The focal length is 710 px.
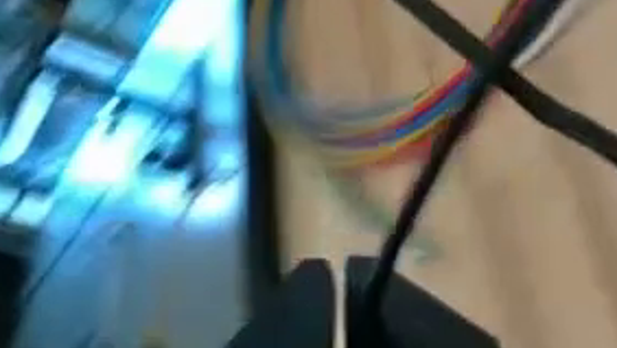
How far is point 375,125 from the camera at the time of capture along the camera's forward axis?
38.1 cm

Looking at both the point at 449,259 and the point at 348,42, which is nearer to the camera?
the point at 449,259

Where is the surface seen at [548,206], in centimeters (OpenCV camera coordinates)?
(9.2, 1.3, 27.8)

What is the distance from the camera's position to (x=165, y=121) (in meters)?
3.239

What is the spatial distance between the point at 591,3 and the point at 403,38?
4.91 inches

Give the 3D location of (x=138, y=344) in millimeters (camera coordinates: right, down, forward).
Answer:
(-712, 713, 2908)

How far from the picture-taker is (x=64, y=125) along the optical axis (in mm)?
3898

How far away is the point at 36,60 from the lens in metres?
2.419

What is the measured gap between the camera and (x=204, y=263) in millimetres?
2619

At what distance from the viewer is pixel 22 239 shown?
4139 millimetres

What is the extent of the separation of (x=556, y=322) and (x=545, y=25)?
12.6 cm

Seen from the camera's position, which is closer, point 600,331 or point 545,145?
point 600,331

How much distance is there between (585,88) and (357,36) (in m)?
0.187

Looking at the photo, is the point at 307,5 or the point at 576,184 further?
the point at 307,5

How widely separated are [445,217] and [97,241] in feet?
11.933

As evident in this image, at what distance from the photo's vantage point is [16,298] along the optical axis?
13.282 ft

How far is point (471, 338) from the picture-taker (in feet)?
0.254

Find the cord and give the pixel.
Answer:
[416,206]
